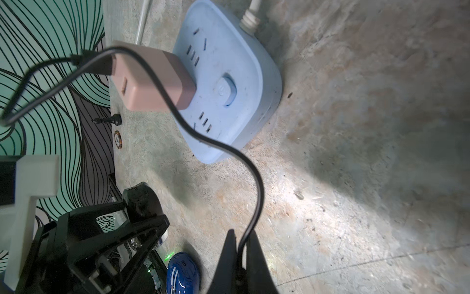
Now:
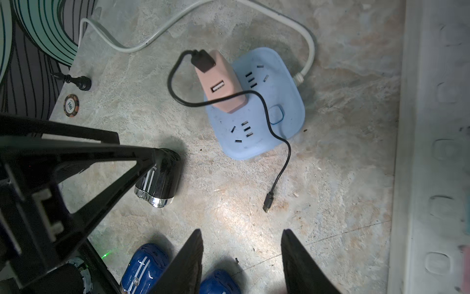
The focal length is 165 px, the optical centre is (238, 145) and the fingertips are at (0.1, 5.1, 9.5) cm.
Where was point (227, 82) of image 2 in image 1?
[130, 77]
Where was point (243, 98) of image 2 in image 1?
[180, 85]
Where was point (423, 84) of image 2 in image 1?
out of view
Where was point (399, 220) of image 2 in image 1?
out of view
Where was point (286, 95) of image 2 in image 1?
[231, 56]
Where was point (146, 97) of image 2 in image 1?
[148, 116]
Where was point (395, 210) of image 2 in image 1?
out of view
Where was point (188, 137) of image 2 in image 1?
[181, 144]
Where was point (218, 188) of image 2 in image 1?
[216, 195]
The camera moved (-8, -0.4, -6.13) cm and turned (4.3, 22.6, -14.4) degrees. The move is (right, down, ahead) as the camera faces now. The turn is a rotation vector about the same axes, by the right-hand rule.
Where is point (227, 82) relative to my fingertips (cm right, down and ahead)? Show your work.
Same point in image 1: (130, 77)
Lens distortion: small
With the camera's turn undone = (130, 77) rotated by (-4.3, -22.6, 14.4) degrees = (39, 22)
Parallax in x = 39 - 227 = -188 px
Pixels from centre = 39 - 238 = -199 px
Depth = (focal length * move right - pixels from centre * move ahead) / parallax = (165 * (-8) - (-199) * (-6.13)) / (-188) = (-1320 - 1219.87) / (-188) = -2539.87 / (-188) = 13.5 cm
Right of the camera ~ -0.9 cm
Down from the camera ~ -4.8 cm
Offset = (right, down, depth) - fingertips = (-0.9, -4.8, 13.5) - (0.1, 5.1, 9.5) = (-1.0, -9.9, 4.0) cm
Between the fingers? no
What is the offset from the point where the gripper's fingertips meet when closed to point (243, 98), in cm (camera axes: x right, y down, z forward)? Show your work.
Same point in image 1: (180, 85)
Lens distortion: small
With the camera's turn undone = (180, 85) rotated by (-4.3, -22.6, 14.4) degrees = (115, 62)
Parallax in x = 115 - 243 = -128 px
Pixels from centre = 115 - 238 = -123 px
Depth = (focal length * move right - pixels from centre * move ahead) / parallax = (165 * (-8) - (-123) * (-6.13)) / (-128) = (-1320 - 753.99) / (-128) = -2073.99 / (-128) = 16.2 cm
Right of the camera ~ 0.5 cm
Down from the camera ~ -4.3 cm
Offset = (right, down, depth) - fingertips = (0.5, -4.3, 16.2) - (0.1, 5.1, 9.5) = (0.4, -9.4, 6.7) cm
Between the fingers? no
